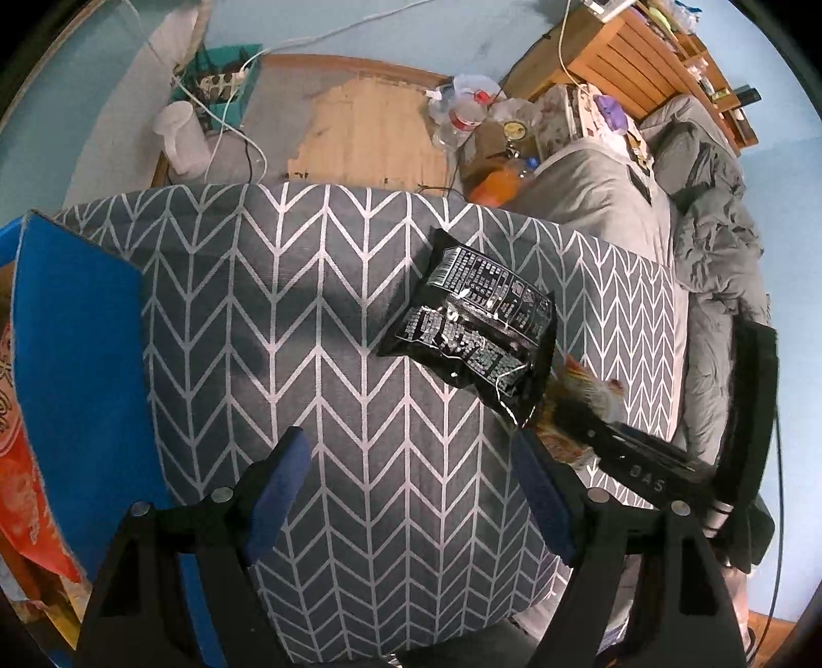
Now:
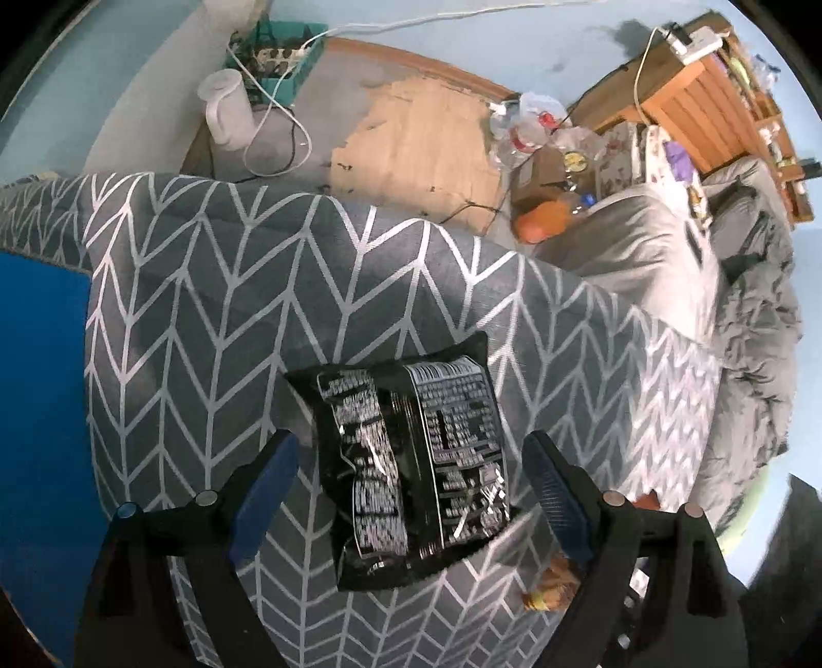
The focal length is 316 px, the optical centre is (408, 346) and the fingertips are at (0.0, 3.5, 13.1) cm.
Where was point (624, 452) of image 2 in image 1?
[599, 348]
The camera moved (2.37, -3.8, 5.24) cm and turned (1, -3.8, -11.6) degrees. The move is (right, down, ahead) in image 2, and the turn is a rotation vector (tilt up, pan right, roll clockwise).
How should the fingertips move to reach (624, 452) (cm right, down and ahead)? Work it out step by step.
In image 1: (599, 348)
Lens distortion: too large to triangulate
Estimated depth ≈ 18.7 cm
Right of the camera ≈ 16.3 cm
Down from the camera ≈ 8.0 cm
From the fingertips = (right, down, depth) − fingertips = (16.3, 8.0, 18.7) − (0.0, 3.5, 13.1) = (16.3, 4.5, 5.6) cm
Is that point where the fingertips would close? no
